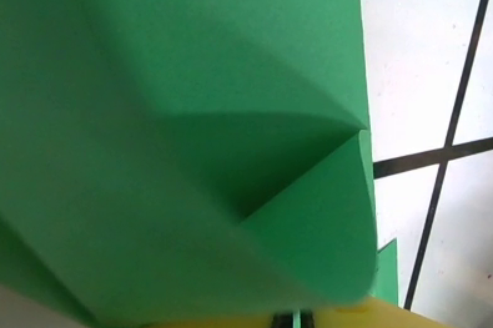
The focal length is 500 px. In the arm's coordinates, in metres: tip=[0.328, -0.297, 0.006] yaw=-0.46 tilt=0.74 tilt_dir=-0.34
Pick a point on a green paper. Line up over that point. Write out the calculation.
Green paper: at (126, 85)
Spot straight below the gripper: (288, 300)
Error right in the picture ≈ -0.028 m
Error up in the picture ≈ 0.049 m
Picture right, in the arm's axes = (cos(yaw), sin(yaw)) = (cos(-0.46), sin(-0.46)) = (0.896, -0.444)
Picture up, in the arm's axes = (-sin(yaw), cos(yaw)) = (0.444, 0.896)
Move = error right × picture right + error up × picture up = -0.028 × (0.896, -0.444) + 0.049 × (0.444, 0.896) = (-0.003, 0.056) m
Target = tip + move = (0.328, -0.297) + (-0.003, 0.056) = (0.325, -0.241) m
Distance to move = √((-0.003)² + 0.056²) = 0.056 m
Lined up to begin with (within 0.02 m)? 0.056 ≥ 0.02, so no
